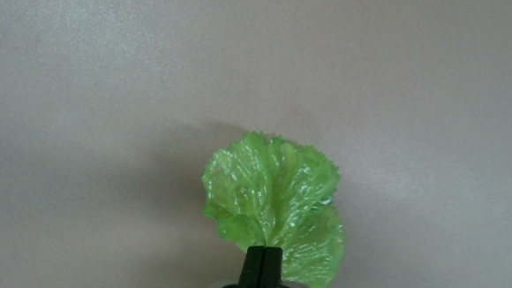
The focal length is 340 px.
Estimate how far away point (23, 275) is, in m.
0.197
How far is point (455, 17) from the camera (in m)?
0.248
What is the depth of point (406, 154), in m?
0.252
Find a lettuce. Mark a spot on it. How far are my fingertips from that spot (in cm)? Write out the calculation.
Where the fingertips would meet: at (263, 279), depth ≈ 16.4 cm
Lettuce: at (269, 188), depth ≈ 16.4 cm
Ahead = object depth - fingertip depth = 16.4 - 16.4 = 0.0 cm
Right of the fingertips ≈ 0.3 cm
Down from the fingertips ≈ -4.4 cm
Straight-line distance = √(ahead² + right² + down²) = √(0.0² + 0.3² + (-4.4)²) = 4.4 cm
